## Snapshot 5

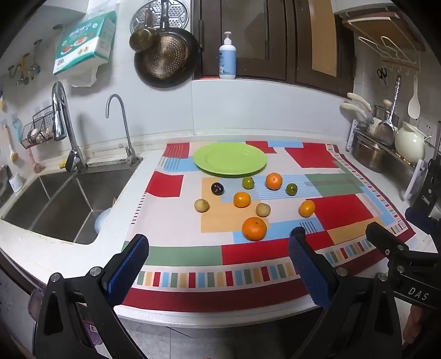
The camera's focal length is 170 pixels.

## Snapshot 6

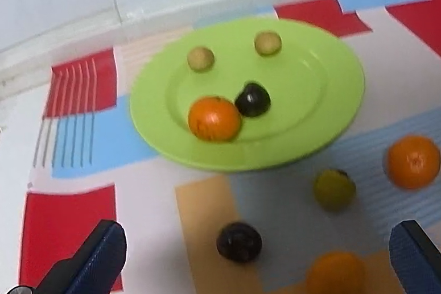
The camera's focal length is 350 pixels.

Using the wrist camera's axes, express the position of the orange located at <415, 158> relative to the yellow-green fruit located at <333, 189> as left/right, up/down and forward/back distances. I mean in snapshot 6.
Right by 58 millimetres, up by 19 millimetres, back by 2 millimetres.
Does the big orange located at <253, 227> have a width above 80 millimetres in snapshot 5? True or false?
False.
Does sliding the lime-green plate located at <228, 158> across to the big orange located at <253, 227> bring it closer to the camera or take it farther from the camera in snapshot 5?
Closer.
